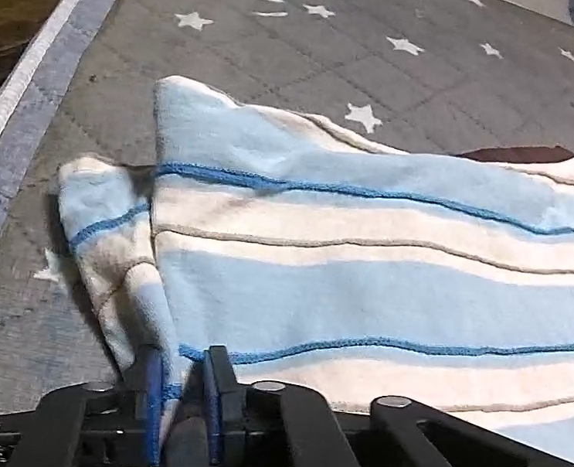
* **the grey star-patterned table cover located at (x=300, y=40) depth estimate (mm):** 374
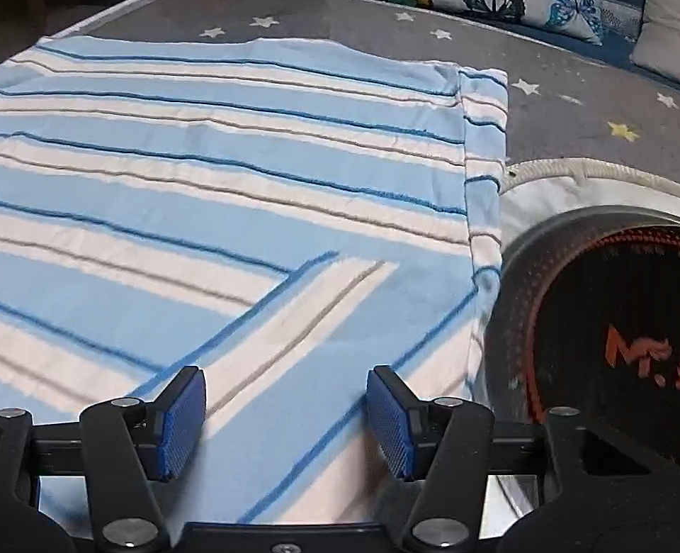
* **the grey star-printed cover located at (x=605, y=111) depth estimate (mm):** 363
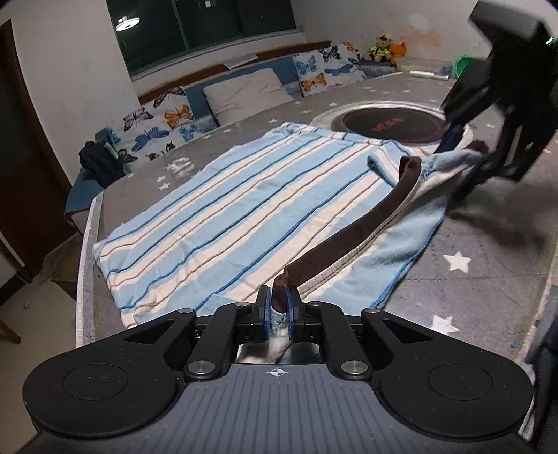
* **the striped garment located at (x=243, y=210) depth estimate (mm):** 301
